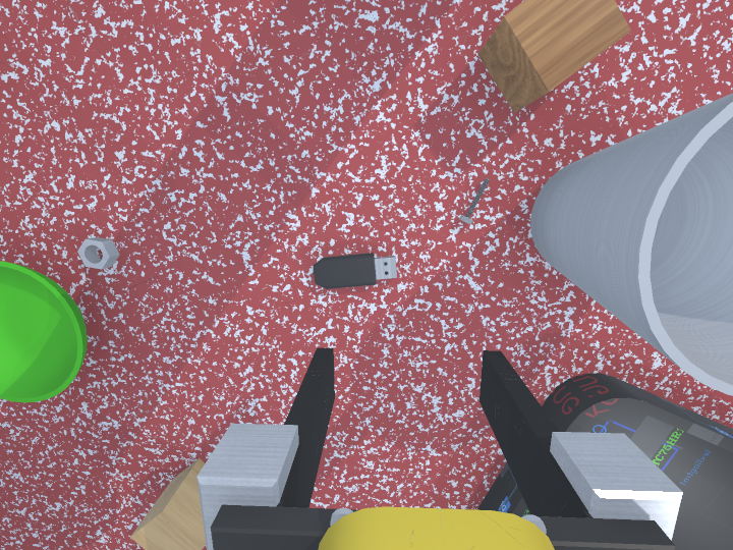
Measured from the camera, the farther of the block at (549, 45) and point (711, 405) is point (711, 405).
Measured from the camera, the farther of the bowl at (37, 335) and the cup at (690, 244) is the bowl.
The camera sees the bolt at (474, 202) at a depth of 7.5 inches.
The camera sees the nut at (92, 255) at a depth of 8.2 inches.
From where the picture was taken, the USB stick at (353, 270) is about 7.8 inches away.
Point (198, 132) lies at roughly 7.6 inches from the camera.
